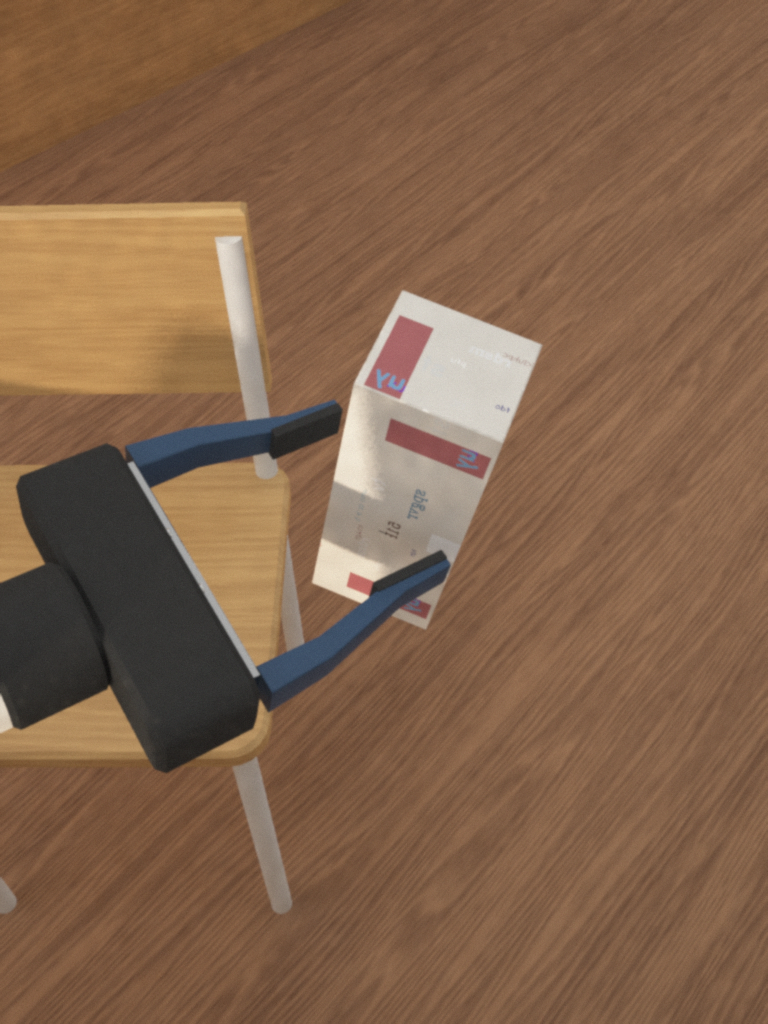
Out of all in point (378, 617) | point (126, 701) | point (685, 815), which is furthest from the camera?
point (685, 815)

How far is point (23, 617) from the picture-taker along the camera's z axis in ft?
1.632

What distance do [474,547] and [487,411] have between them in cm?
142.7

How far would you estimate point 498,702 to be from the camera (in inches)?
68.62

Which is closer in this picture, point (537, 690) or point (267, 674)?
point (267, 674)

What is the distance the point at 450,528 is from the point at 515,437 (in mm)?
1542

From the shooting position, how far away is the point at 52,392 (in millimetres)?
1341

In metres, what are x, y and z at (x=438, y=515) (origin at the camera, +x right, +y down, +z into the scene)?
(0.027, 0.002, 0.573)

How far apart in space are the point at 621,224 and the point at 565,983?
5.374 feet

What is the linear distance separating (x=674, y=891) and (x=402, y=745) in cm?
43.2

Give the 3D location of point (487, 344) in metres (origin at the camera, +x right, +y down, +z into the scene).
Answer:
(0.049, -0.079, 0.540)

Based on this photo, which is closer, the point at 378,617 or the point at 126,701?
the point at 126,701

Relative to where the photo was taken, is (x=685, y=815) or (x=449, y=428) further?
(x=685, y=815)

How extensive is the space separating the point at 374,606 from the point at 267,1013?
1098mm

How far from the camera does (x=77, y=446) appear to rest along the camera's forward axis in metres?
2.118

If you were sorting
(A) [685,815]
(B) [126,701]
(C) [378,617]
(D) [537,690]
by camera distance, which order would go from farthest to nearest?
1. (D) [537,690]
2. (A) [685,815]
3. (C) [378,617]
4. (B) [126,701]

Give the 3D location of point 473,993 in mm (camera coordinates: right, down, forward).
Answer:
(116, 622, 1469)

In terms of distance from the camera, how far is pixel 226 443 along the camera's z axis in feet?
1.947

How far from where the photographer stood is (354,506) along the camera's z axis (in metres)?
0.594

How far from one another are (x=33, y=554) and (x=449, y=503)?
36.49 inches

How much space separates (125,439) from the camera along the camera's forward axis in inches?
83.71

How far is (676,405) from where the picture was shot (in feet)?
7.020

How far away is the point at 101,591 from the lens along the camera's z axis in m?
0.519
